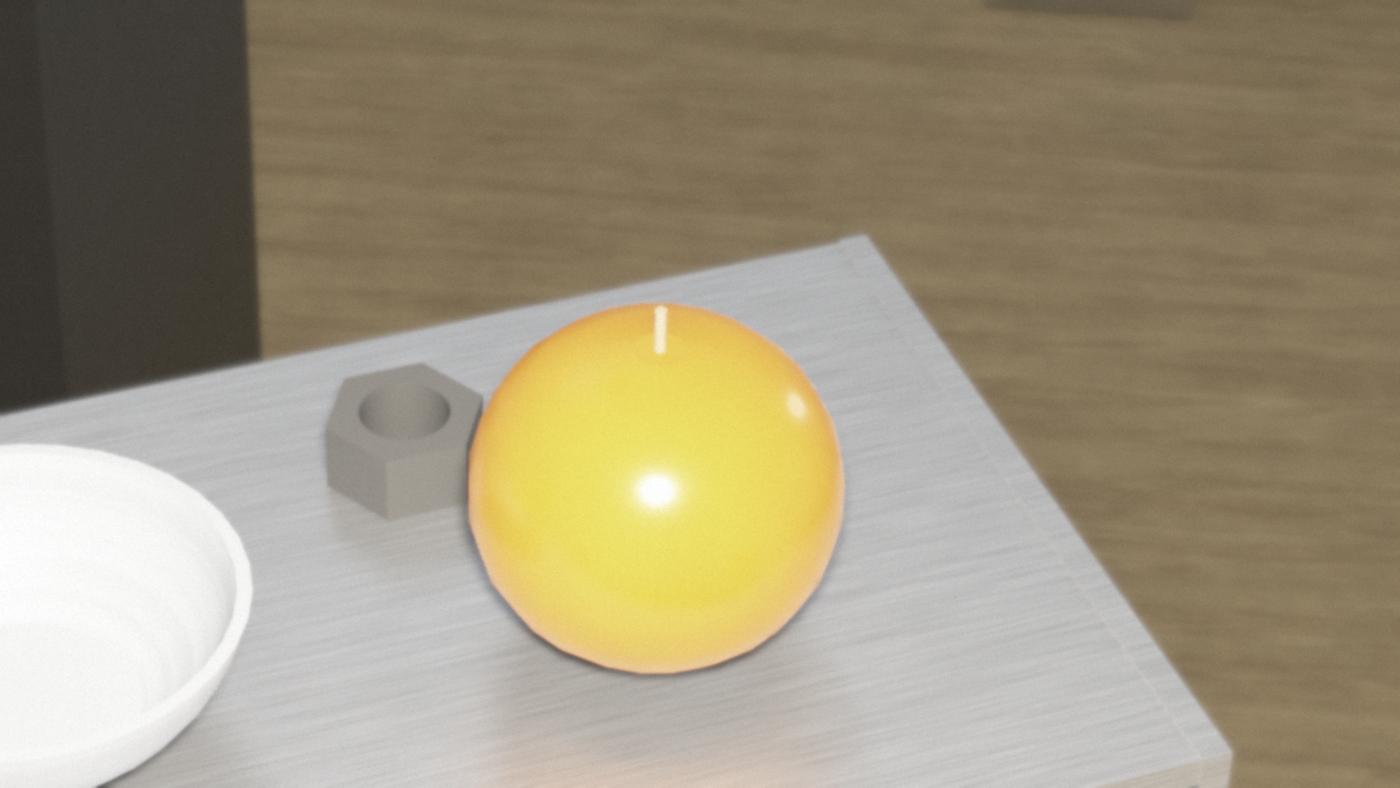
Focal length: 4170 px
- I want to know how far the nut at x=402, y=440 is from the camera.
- 0.93 m
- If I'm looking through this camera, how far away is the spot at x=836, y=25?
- 3.65 m
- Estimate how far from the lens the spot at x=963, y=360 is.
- 3.27 m
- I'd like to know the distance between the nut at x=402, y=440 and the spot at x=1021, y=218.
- 2.53 m
